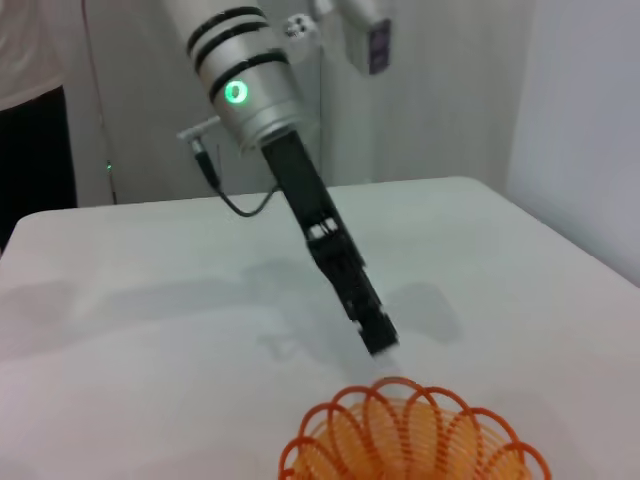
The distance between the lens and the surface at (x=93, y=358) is forty-nine centimetres.
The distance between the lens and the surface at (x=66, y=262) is sixty-two centimetres.
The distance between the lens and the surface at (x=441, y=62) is one hundred thirty-eight centimetres.
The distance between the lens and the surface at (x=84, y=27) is one hundred ninety-three centimetres.
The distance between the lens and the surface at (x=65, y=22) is one hundred eighty-nine centimetres.
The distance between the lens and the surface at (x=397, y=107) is one hundred sixty-four centimetres.
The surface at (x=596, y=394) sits forty-seven centimetres from the camera.
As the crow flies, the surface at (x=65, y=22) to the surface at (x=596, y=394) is one hundred ninety-two centimetres.
